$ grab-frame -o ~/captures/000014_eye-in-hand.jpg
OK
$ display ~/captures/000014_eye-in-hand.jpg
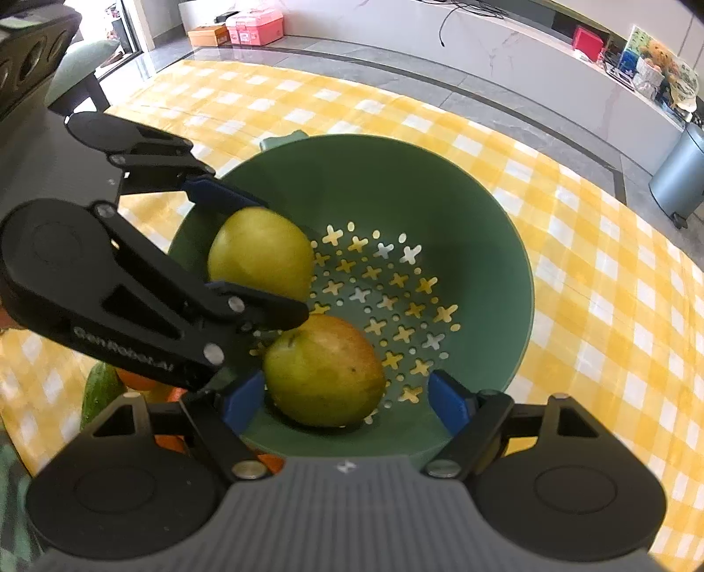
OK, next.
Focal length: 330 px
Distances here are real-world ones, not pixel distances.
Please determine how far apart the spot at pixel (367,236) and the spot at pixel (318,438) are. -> Approx. 6.2 in.
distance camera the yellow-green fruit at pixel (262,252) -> Approx. 6.3 in.
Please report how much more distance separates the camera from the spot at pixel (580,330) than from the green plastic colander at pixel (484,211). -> Approx. 1.6 in.
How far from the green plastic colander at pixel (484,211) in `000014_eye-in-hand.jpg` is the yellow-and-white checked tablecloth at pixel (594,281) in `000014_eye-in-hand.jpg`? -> Approx. 6.4 in.
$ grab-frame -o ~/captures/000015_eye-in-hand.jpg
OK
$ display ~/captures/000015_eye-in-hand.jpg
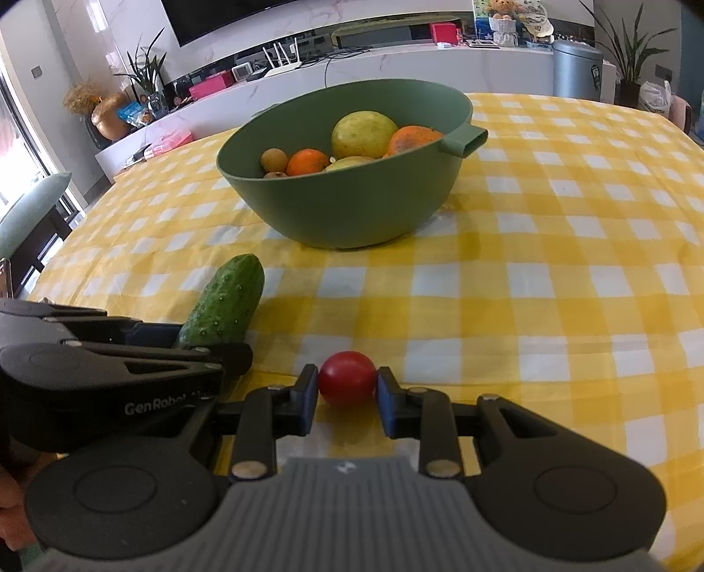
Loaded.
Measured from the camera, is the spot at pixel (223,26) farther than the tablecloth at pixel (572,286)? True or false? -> True.
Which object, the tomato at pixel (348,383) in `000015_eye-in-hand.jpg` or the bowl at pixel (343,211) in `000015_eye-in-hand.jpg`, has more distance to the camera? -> The bowl.
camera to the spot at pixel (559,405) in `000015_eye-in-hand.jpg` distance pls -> Approx. 5.3 in.
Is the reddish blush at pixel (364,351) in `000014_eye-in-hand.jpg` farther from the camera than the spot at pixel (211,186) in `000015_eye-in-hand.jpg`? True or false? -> False.
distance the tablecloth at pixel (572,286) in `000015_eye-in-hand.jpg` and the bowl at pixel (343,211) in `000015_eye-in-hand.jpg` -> Approx. 6.0 in.
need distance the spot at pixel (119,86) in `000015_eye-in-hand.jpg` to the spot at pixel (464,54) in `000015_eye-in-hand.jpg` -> Approx. 88.8 in.
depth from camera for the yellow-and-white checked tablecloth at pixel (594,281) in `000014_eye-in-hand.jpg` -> Approx. 9.6 in.
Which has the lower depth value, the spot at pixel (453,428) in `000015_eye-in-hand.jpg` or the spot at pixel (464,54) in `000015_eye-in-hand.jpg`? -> The spot at pixel (453,428) in `000015_eye-in-hand.jpg`.
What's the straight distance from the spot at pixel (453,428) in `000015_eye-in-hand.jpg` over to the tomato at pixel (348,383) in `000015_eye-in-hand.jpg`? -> Approx. 2.5 in.
